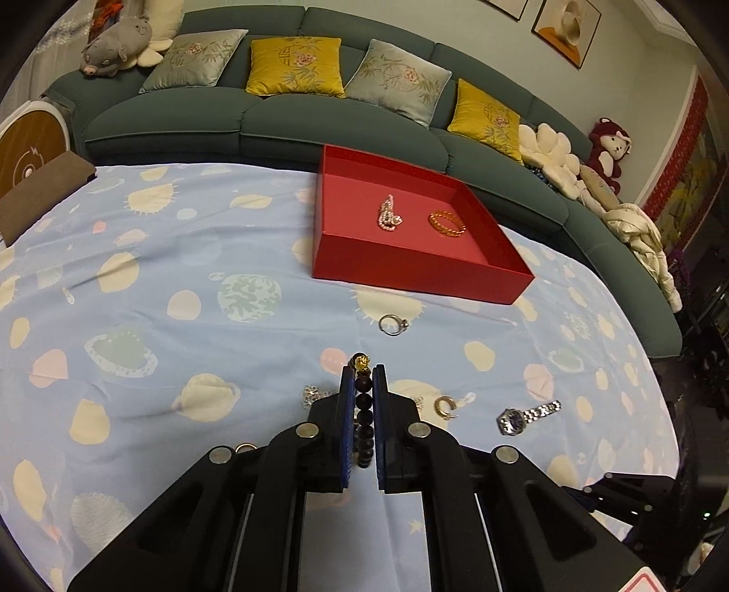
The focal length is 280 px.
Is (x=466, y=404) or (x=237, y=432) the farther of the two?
(x=466, y=404)

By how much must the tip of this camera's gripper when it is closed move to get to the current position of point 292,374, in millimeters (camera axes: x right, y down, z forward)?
(-49, 11, 51)

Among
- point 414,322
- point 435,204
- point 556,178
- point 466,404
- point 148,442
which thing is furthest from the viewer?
point 556,178

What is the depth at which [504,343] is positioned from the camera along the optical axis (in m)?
0.263

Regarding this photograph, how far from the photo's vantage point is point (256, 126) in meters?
0.689

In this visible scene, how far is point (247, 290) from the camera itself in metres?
0.213

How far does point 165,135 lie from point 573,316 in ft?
3.777

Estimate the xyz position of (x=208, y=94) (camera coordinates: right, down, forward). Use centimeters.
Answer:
(-56.6, -76.1, 68.0)

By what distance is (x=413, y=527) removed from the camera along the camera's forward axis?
132 millimetres

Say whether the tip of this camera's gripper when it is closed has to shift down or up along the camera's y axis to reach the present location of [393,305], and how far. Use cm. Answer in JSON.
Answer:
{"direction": "up", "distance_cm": 3.5}

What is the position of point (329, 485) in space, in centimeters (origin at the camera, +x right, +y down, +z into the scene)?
(-0.9, 4.6, 6.1)

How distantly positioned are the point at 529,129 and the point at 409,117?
77.8 centimetres

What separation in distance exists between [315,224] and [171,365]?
0.197 metres

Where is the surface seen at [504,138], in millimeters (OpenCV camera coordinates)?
(664, -809, 1068)

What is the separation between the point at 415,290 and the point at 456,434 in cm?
14.0

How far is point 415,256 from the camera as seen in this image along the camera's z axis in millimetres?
235

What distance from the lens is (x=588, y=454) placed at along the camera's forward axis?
0.195 metres

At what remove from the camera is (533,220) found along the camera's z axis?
1.011 meters

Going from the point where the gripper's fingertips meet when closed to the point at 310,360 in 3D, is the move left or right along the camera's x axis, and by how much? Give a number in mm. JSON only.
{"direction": "left", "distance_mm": 39}

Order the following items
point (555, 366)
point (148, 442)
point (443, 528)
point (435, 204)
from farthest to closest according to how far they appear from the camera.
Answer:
point (435, 204)
point (555, 366)
point (148, 442)
point (443, 528)

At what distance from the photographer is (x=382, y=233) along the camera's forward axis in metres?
0.326

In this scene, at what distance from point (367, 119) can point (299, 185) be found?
67.8 centimetres

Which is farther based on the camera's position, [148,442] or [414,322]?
[414,322]

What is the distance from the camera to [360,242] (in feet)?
0.715

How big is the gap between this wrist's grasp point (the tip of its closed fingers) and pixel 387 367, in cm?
8.0

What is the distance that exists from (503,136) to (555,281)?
1.070m

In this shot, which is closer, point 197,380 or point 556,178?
point 197,380
